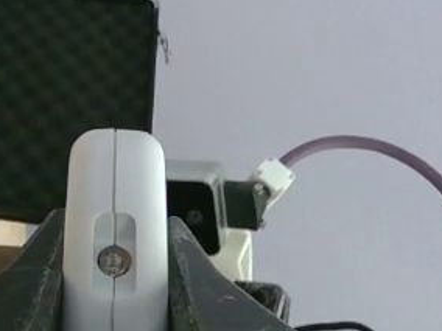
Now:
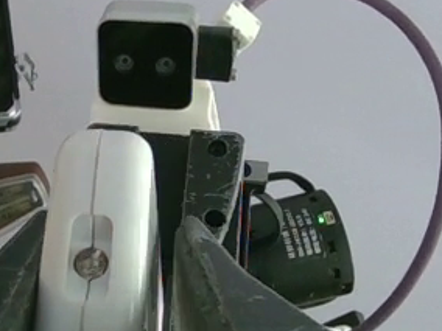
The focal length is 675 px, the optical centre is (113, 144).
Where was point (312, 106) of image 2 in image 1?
[420, 271]
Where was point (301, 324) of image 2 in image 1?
on the gripper
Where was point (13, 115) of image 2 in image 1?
hidden
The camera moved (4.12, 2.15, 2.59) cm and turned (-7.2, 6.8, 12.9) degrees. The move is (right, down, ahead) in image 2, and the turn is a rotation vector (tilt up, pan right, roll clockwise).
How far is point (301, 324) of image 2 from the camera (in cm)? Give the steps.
Same point in image 1: it moves with the camera, so can't triangulate
Estimated depth ≈ 9.2 cm
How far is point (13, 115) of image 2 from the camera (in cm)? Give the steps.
Same point in image 1: hidden, so can't triangulate
Estimated depth ≈ 56.6 cm
